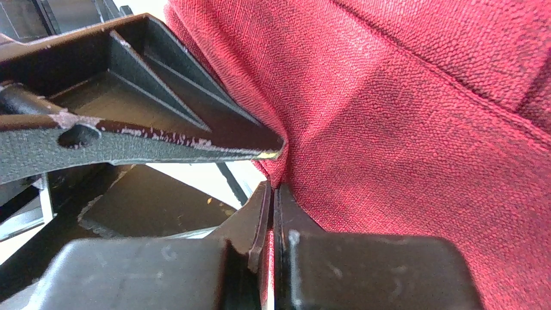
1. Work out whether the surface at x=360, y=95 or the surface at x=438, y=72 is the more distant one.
the surface at x=360, y=95
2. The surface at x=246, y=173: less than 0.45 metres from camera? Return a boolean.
true
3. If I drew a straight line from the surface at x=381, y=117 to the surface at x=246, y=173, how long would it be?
0.140 metres
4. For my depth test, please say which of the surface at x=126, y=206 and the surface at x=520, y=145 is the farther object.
the surface at x=126, y=206
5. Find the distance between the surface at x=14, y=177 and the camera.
0.072 metres
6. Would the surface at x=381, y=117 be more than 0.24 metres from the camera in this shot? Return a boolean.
false
